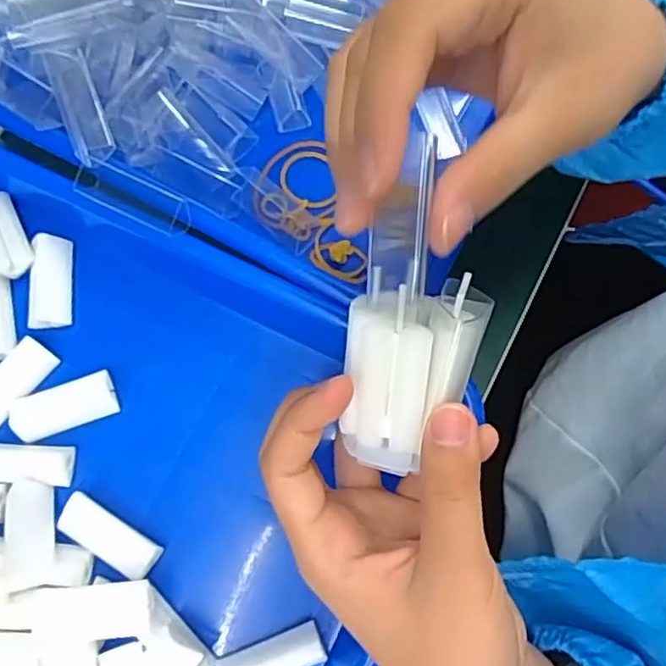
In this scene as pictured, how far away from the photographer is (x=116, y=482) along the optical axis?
307mm

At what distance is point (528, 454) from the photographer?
39.1cm

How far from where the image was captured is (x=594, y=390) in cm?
36.1

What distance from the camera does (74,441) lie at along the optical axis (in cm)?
31.1

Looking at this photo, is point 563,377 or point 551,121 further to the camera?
point 563,377

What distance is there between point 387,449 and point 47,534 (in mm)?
169

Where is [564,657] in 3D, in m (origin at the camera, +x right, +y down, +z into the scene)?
(0.093, 0.130, 0.258)

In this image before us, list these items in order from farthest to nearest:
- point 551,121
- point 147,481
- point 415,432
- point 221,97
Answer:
1. point 221,97
2. point 147,481
3. point 415,432
4. point 551,121

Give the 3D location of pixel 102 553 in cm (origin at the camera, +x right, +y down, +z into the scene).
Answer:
(-10.2, 9.8, 29.0)

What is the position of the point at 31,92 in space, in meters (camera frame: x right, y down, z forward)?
(-0.157, -0.125, 0.343)

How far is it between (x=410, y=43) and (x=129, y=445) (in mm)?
225

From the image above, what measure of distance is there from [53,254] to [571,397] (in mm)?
292

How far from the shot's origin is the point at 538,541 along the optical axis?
1.190ft

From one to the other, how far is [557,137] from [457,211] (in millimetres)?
41

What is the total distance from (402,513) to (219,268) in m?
0.14

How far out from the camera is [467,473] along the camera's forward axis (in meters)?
0.20

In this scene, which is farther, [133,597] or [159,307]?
[159,307]

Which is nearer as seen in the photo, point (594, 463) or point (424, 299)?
point (424, 299)

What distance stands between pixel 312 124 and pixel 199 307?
121 millimetres

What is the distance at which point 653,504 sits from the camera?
0.940 ft

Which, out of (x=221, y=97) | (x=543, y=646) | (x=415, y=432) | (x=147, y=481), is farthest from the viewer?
(x=221, y=97)

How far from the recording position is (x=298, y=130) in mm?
361

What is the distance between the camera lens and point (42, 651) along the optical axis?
264 mm
